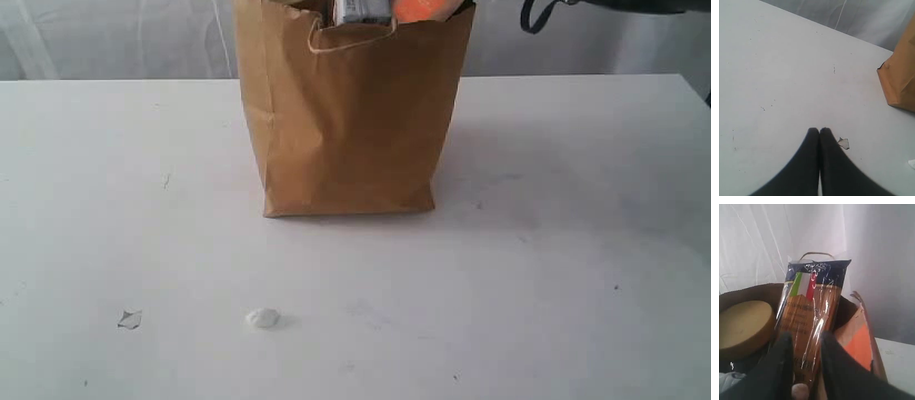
How far forward, along the gripper's axis, is the jar lid seen at [737, 329] from the tips of the jaws? Report lengths in centimetres.
11.6
Hey, is the hand aimed at the spaghetti packet seen at [811, 310] to within about 2 centimeters?
no
Compute the distance along the gripper's forward axis from the finger tips to the spaghetti packet seen at [811, 310]. Report lengths in centimetres.
11.9
